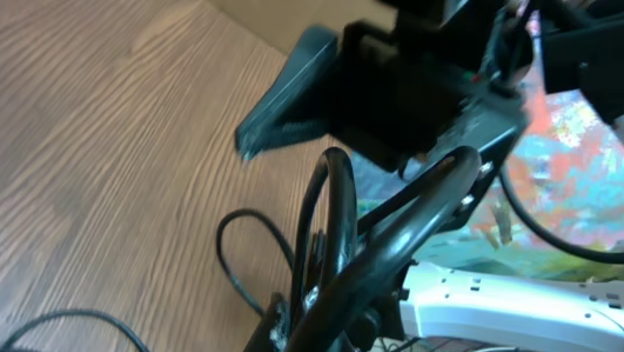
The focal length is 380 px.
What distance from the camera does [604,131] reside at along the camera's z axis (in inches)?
34.51

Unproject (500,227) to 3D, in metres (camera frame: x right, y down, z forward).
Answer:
(0.562, 0.155, 1.141)

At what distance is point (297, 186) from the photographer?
63.1 cm

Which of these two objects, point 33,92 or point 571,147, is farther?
point 571,147

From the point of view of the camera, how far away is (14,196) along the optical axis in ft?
1.24

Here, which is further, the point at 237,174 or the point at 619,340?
the point at 237,174

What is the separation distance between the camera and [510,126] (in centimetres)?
16.0

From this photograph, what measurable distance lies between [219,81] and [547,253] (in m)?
1.09

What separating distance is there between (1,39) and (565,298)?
661 mm

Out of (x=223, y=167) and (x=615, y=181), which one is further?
(x=615, y=181)

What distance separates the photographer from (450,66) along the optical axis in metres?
0.19

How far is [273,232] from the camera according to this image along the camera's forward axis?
21.57 inches

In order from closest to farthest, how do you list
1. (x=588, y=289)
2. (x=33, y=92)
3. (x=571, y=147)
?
(x=588, y=289)
(x=33, y=92)
(x=571, y=147)

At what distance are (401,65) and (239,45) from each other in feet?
2.02

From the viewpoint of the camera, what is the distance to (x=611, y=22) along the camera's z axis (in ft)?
0.65

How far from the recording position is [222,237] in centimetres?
49.5

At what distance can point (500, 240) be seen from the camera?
3.847ft

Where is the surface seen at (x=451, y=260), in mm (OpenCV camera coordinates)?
(466, 283, 1272)

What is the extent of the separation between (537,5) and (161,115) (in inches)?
18.59

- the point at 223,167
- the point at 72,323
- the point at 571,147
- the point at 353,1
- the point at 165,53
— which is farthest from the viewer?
the point at 571,147

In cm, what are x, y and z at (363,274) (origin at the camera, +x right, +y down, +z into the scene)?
(0.9, 1.6, 6.3)

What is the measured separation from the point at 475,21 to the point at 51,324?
40.7 centimetres

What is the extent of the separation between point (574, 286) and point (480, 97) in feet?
0.82
